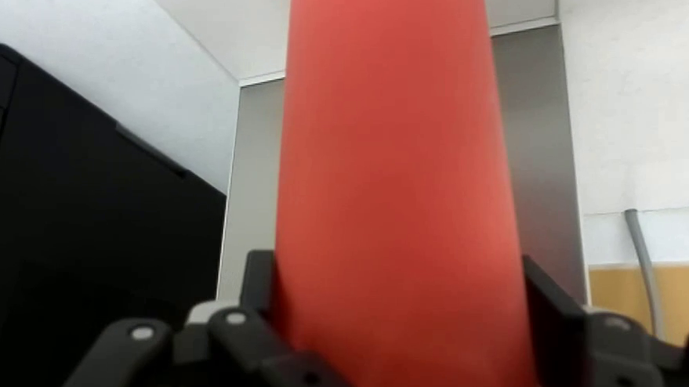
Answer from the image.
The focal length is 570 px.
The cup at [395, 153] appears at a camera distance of 5.6 inches.
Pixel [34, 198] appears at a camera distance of 14.1 inches.
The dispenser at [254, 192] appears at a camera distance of 12.7 inches.
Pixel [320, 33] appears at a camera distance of 6.5 inches.
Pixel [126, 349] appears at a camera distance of 4.0 inches.
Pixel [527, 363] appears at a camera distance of 5.2 inches.
